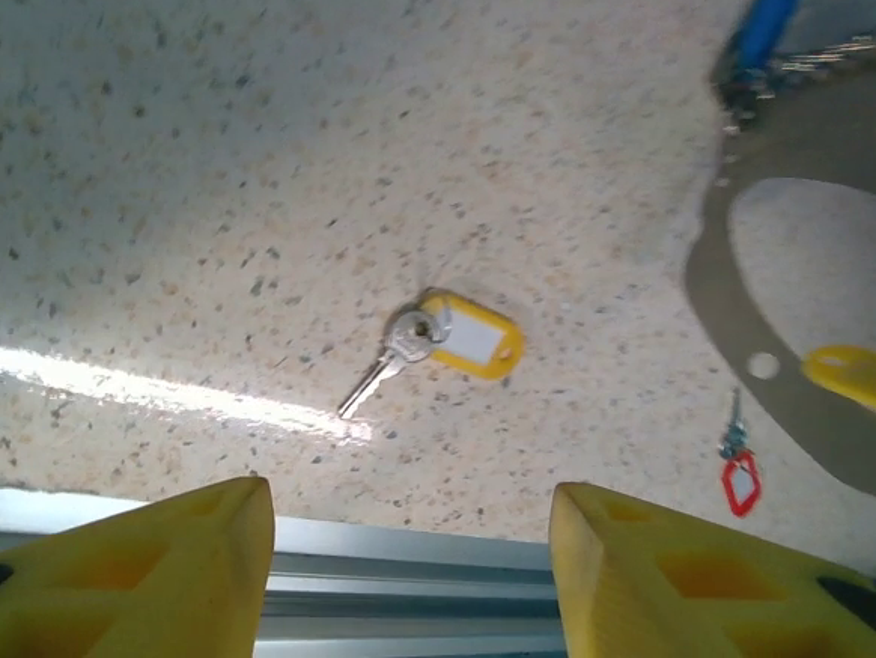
Left/right direction to push the yellow-tagged key at (452, 339) to the red key at (738, 475): right.
Judged by distance to the camera, the yellow-tagged key at (452, 339) versus the red key at (738, 475) is closer.
